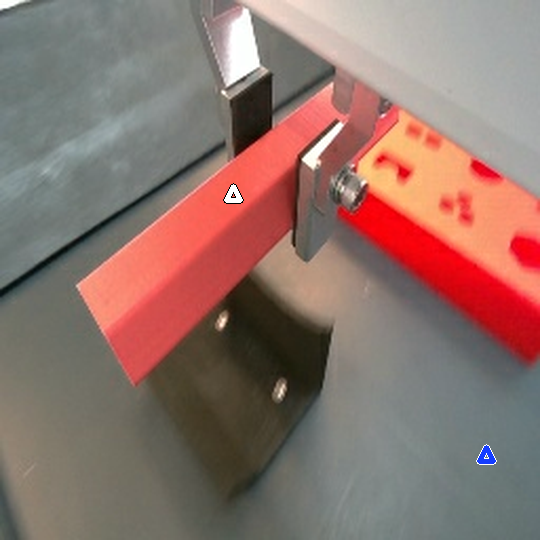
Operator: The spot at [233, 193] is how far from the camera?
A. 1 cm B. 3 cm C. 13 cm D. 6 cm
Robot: C
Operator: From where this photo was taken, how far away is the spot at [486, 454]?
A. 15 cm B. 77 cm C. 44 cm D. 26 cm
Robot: D
